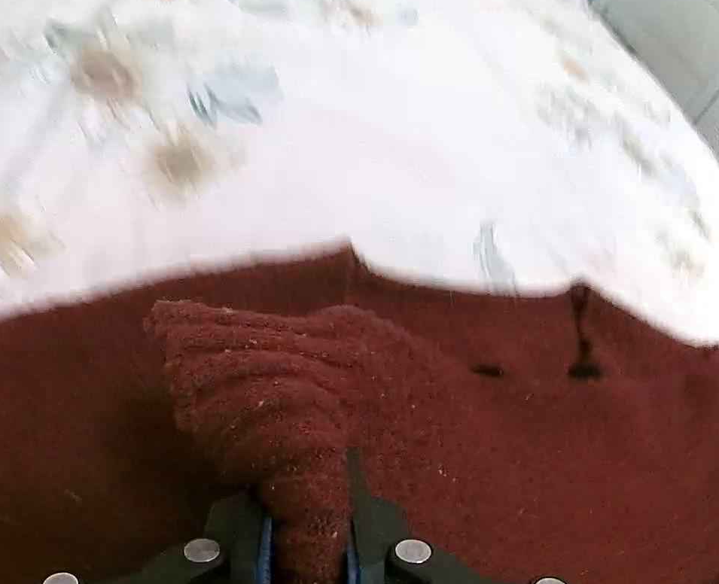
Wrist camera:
Between point x=582, y=75 and point x=534, y=82, the one closer to the camera is point x=534, y=82.
From the lens, point x=492, y=47 is about 44.2 cm away.
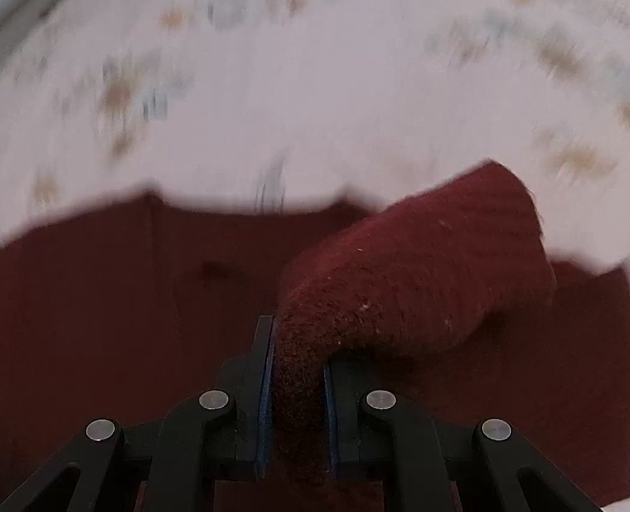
Between point x=36, y=6 and point x=232, y=248, the one closer to the camera is point x=232, y=248.
From the lens, point x=177, y=145 is about 34.6 cm away.
